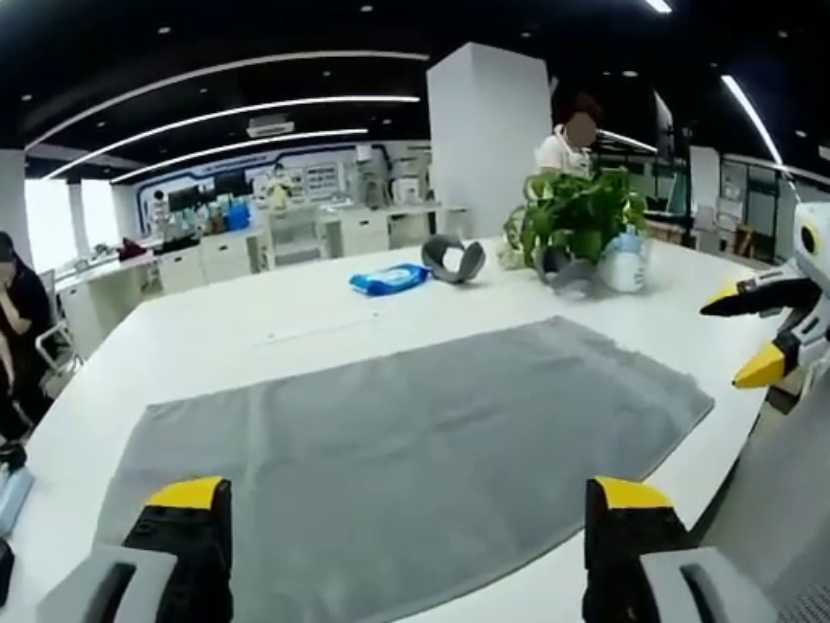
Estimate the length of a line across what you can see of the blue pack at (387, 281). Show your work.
Real size ≈ 18.6 cm
Opposite edges: (354, 289), (428, 272)
Size in the image = √((428 - 354)² + (289 - 272)²) = 76 px
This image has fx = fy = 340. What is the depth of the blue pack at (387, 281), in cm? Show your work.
Distance from the camera = focal length · real size / size in the image = 340 · 18.6 / 76 = 83.2 cm
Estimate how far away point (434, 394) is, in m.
0.404
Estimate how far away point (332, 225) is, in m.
2.786
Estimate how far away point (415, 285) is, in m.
0.807
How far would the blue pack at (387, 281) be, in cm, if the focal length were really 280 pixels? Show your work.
Distance from the camera = focal length · real size / size in the image = 280 · 18.6 / 76 = 68.5 cm
